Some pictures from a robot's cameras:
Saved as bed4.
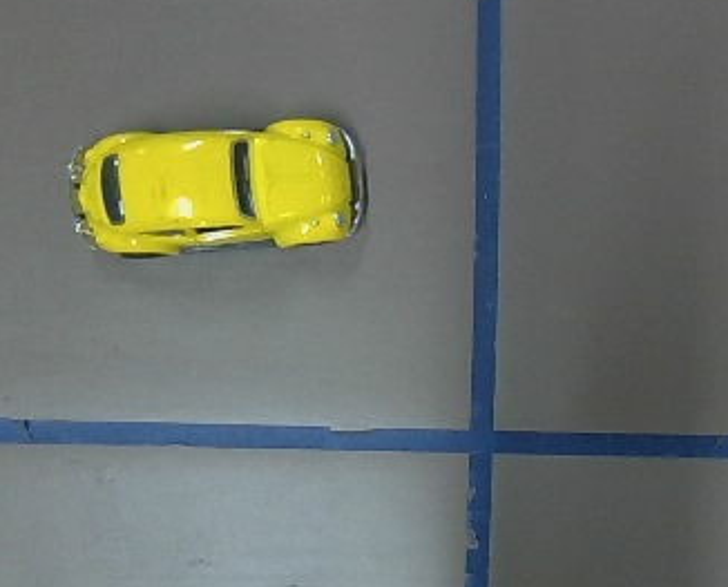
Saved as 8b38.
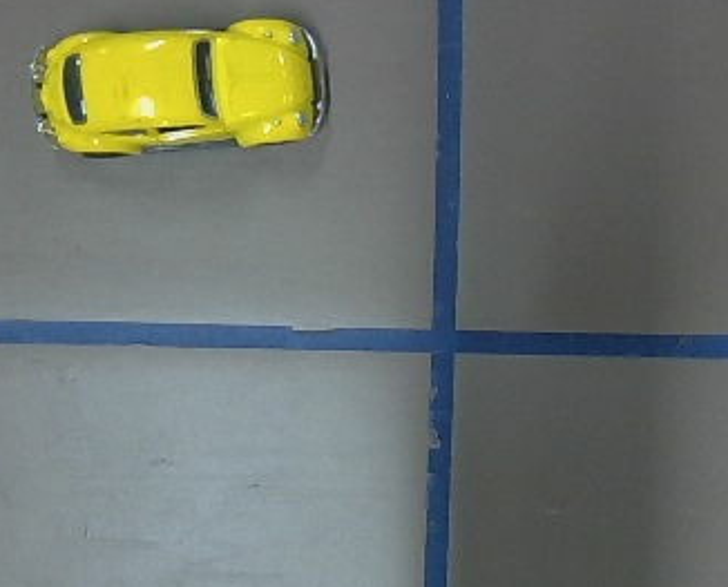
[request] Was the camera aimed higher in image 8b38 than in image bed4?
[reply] no
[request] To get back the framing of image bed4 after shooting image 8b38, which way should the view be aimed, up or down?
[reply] up
